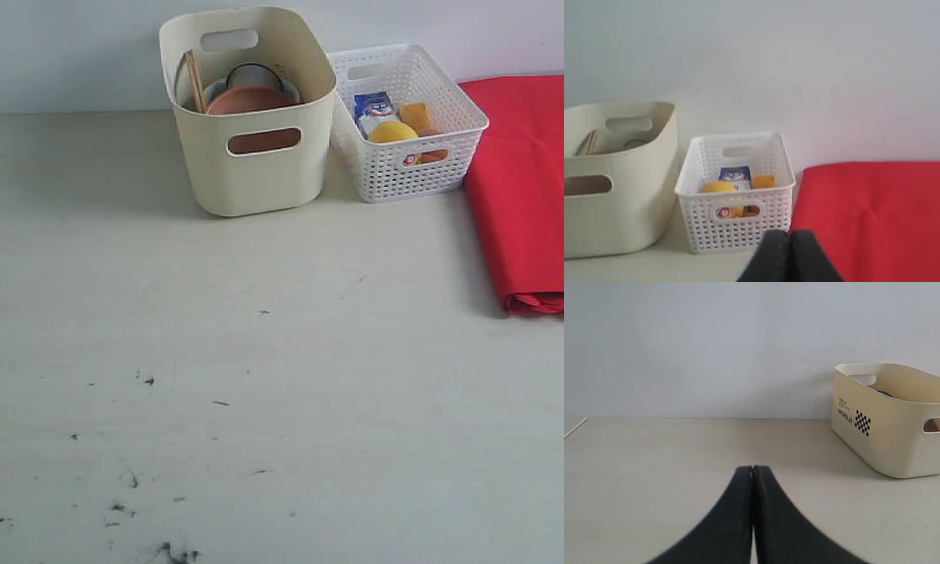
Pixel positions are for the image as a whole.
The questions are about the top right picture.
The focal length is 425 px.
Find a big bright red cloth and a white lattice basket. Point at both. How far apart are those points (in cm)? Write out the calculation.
Big bright red cloth: at (918, 245), depth ≈ 52.7 cm
White lattice basket: at (706, 228), depth ≈ 51.4 cm
Difference in the image plane ≈ 26.0 cm
Depth difference = 52.7 − 51.4 = 1.3 cm
Distance = √(difference in the image plane² + depth difference²) = √(26.0² + 1.3²) = 26.0 cm
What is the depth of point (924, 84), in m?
0.648
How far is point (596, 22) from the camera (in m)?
0.657
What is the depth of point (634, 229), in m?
0.527
